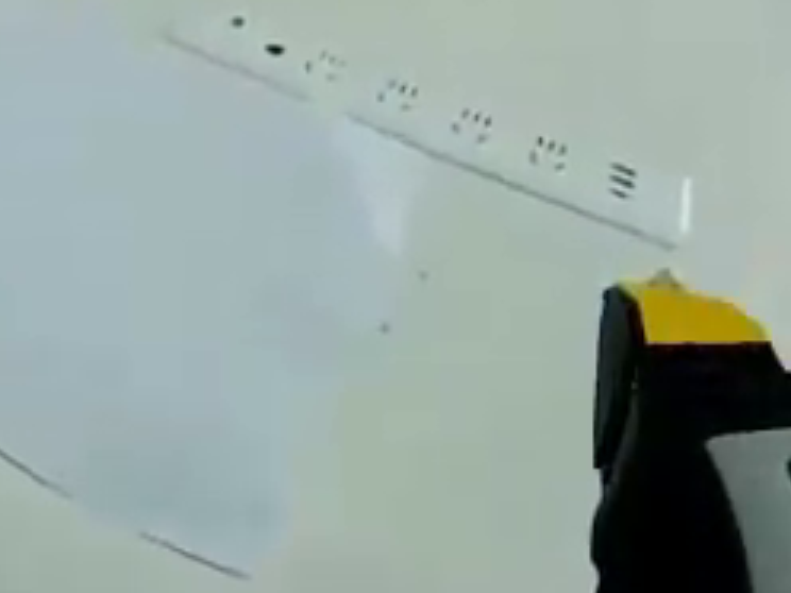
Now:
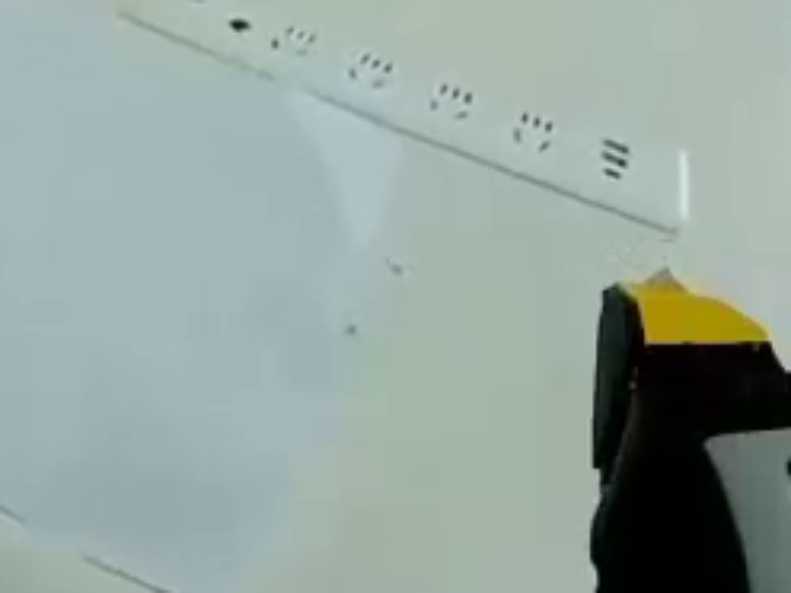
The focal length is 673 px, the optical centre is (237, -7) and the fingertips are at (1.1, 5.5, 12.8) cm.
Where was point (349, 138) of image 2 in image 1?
[376, 156]
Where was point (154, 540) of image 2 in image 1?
[193, 515]
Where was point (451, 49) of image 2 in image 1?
[470, 73]
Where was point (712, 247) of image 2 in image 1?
[714, 260]
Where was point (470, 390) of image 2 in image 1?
[484, 389]
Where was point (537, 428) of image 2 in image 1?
[545, 425]
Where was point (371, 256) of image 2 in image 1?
[392, 265]
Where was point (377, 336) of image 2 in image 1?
[400, 338]
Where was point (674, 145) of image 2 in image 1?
[680, 170]
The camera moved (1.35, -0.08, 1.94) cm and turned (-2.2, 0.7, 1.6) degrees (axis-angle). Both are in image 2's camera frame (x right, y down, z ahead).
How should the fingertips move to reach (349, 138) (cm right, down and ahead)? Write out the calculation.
Same point in image 1: (376, 156)
Lens distortion: too large to triangulate
Depth ≈ 28.3 cm
Right of the camera ≈ 4.8 cm
Down from the camera ≈ 6.3 cm
From the fingertips = (right, down, depth) − fingertips = (4.8, 6.3, 28.3) − (1.1, 5.5, 12.8) = (3.7, 0.8, 15.5) cm
Would closing now pinch that exact spot? no
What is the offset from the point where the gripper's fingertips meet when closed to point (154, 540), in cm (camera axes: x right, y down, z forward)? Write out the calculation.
Same point in image 1: (193, 515)
Lens distortion: too large to triangulate
Depth ≈ 13.5 cm
Right of the camera ≈ -2.2 cm
Down from the camera ≈ 14.7 cm
From the fingertips = (right, down, depth) − fingertips = (-2.2, 14.7, 13.5) − (1.1, 5.5, 12.8) = (-3.3, 9.2, 0.7) cm
Would closing now pinch that exact spot? no
